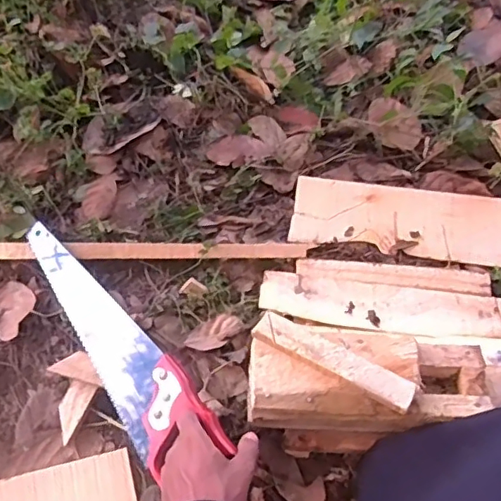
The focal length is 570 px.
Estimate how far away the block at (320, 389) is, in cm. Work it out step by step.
Opposite edges: (248, 377), (420, 380)
Physical size ≈ 19.2 cm
Size in the image = √((420 − 248)² + (380 − 377)²) = 172 px
Depth = focal length × physical size ÷ size in the image = 570 × 19.2 ÷ 172 = 63.6 cm
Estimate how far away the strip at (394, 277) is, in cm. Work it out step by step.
Opposite edges: (296, 262), (490, 285)
Physical size ≈ 26.7 cm
Size in the image = √((490 − 296)² + (285 − 262)²) = 195 px
Depth = focal length × physical size ÷ size in the image = 570 × 26.7 ÷ 195 = 78.0 cm
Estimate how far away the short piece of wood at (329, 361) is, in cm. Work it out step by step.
Opposite edges: (259, 321), (413, 400)
Physical size ≈ 18.5 cm
Size in the image = √((413 − 259)² + (400 − 321)²) = 173 px
Depth = focal length × physical size ÷ size in the image = 570 × 18.5 ÷ 173 = 61.0 cm
